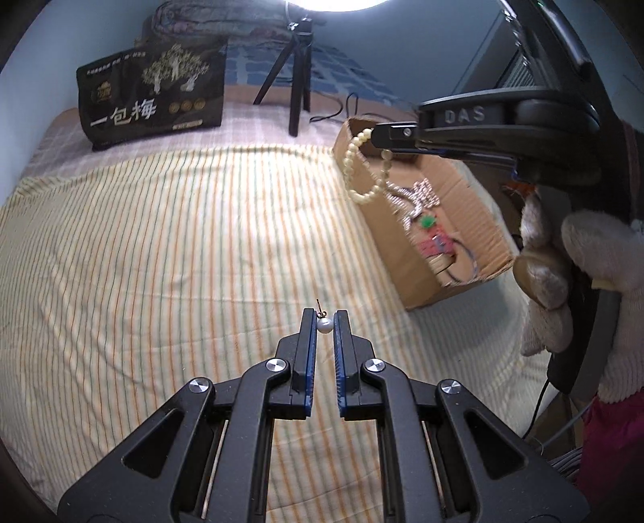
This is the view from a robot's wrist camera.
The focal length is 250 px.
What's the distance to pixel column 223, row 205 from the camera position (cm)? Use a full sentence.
Seen from the camera, pixel column 223, row 205 lies at a depth of 25.0 centimetres.
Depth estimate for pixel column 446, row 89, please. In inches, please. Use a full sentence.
Looking through the camera, pixel column 446, row 89 is about 63.2 inches away.
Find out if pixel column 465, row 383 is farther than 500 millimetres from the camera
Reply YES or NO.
NO
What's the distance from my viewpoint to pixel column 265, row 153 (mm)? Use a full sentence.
The camera is separated from pixel column 265, row 153 by 311 millimetres.
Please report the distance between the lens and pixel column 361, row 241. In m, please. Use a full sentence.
The camera sees pixel column 361, row 241 at a depth of 0.273 metres.
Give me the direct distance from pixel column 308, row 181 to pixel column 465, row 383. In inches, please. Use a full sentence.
The actual distance between pixel column 308, row 181 and pixel column 465, row 383 is close to 12.0 inches.
